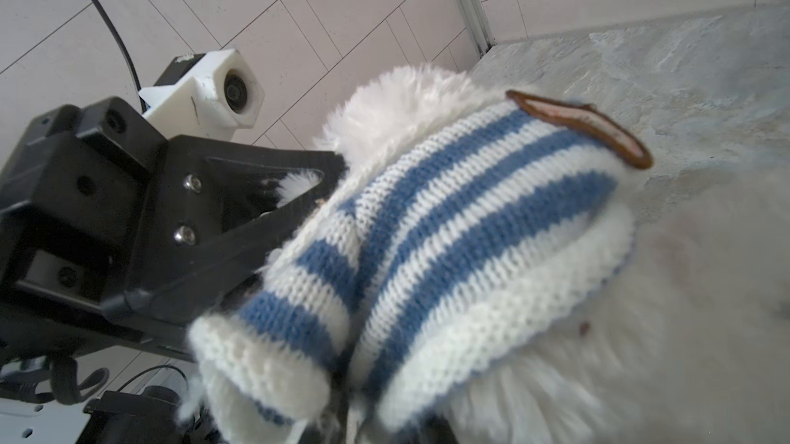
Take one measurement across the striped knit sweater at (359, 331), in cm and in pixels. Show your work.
Physical span ≈ 11.1 cm
Edges: (231, 443), (585, 135)
Apparent span = √((585 - 231)² + (443 - 135)²) = 469 px
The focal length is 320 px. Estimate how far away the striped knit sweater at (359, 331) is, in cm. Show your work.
Distance from the camera = focal length · physical span / apparent span = 320 · 11.1 / 469 = 7.6 cm
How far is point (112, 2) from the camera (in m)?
0.449
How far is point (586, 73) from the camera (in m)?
0.449
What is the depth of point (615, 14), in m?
0.499
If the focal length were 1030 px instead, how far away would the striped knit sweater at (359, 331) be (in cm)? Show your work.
Distance from the camera = focal length · physical span / apparent span = 1030 · 11.1 / 469 = 24.4 cm
